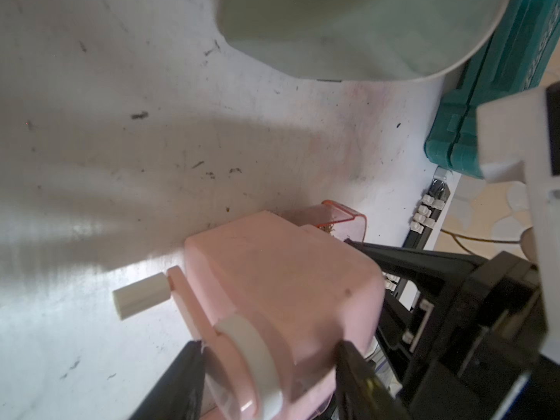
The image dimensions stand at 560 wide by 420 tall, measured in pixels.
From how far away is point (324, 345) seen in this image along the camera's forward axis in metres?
0.088

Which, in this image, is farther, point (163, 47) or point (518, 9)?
point (518, 9)

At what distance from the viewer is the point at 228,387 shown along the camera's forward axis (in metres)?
0.080

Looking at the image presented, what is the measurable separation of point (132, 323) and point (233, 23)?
132 millimetres

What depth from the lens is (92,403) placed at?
0.121 m

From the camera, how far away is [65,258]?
9.4 cm

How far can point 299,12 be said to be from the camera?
2.96 inches

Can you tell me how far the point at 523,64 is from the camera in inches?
10.79

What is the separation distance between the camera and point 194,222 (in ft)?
0.417

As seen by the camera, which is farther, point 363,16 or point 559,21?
point 559,21

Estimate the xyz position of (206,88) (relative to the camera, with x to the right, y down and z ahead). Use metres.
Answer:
(-0.032, -0.048, 0.109)

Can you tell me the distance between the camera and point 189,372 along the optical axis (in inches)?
3.09

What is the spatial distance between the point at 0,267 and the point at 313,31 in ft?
0.401

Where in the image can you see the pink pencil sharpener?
[281, 294]

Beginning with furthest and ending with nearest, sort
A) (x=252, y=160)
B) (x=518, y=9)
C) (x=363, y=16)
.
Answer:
(x=518, y=9), (x=252, y=160), (x=363, y=16)

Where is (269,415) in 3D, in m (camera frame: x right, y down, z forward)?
(-0.003, 0.061, 0.083)

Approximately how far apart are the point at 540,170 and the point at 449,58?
0.074 metres
